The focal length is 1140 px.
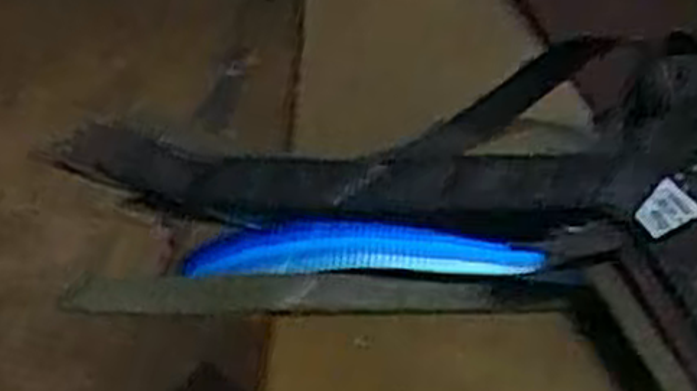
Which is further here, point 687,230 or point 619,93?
point 619,93

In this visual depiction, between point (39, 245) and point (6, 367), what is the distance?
176 mm

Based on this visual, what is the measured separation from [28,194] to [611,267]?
1378 mm

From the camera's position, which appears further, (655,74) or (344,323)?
(655,74)

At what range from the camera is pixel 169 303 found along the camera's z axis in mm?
418

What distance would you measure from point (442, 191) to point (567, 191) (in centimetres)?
4.8

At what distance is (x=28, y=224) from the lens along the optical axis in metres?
1.623

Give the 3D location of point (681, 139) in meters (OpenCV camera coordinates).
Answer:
(0.125, -0.021, 0.426)

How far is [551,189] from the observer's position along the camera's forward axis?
42.3 cm

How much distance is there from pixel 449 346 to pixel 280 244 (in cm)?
7.6

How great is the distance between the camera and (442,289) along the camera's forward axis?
1.387ft

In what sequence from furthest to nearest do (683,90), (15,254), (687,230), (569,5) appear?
(15,254) > (569,5) > (683,90) > (687,230)

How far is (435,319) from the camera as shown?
41.6cm

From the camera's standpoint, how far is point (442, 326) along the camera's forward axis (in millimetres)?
415

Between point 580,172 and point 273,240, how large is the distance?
0.119 meters

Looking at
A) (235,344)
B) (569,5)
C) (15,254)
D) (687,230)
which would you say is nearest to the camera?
(687,230)

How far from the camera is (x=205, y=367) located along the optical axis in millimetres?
1234

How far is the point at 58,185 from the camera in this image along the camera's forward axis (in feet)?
5.352

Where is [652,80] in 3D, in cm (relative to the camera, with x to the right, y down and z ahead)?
(12.6, -4.8, 46.7)

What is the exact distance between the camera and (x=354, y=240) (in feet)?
1.427

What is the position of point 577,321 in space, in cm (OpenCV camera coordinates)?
(8.2, 4.5, 40.8)

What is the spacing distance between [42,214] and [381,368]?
1.311 metres
